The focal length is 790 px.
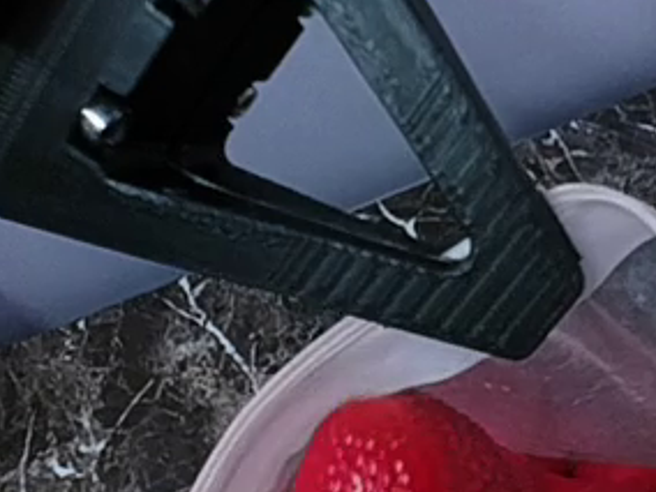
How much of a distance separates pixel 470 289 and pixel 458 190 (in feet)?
0.043

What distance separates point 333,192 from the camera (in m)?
0.634

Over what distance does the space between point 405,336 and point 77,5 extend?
6.3cm

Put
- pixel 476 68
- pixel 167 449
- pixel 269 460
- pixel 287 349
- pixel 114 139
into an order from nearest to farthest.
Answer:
pixel 114 139 < pixel 269 460 < pixel 167 449 < pixel 287 349 < pixel 476 68

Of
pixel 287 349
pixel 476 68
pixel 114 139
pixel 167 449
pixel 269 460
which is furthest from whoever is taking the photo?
pixel 476 68

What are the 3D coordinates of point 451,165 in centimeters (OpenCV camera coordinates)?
(1.5, -1.0, 9.7)

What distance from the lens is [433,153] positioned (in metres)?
0.097

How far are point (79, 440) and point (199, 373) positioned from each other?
9.2cm

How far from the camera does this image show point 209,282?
0.581 metres

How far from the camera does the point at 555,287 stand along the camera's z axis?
9.9 centimetres

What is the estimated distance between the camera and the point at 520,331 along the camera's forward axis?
10.2 cm

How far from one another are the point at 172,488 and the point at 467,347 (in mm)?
388

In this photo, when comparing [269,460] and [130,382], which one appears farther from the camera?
[130,382]

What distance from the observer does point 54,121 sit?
0.319 ft

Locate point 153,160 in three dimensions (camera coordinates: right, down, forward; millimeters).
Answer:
(-25, -12, 112)

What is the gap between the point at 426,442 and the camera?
4.38 inches

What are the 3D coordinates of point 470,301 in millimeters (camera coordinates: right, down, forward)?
(18, 7, 101)

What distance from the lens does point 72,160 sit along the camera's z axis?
9.9 cm

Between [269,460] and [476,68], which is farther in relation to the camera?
[476,68]

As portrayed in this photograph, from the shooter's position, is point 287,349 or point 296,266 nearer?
point 296,266

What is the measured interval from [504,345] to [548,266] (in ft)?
0.040

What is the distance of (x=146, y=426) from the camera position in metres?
0.491

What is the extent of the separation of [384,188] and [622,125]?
0.681ft
